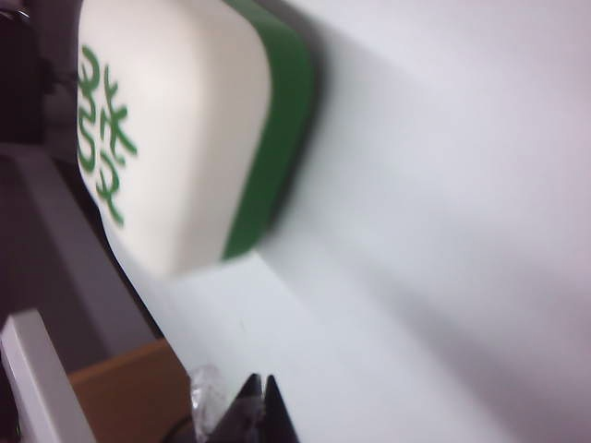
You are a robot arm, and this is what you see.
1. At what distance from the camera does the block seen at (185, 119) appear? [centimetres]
Roughly 11.9 centimetres from the viewpoint.
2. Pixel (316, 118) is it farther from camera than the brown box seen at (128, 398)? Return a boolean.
False
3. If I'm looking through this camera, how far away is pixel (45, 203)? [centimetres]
The camera is 201.0 centimetres from pixel (45, 203).
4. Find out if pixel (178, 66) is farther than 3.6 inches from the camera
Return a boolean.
True
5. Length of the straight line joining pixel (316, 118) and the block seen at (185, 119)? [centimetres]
5.4 centimetres
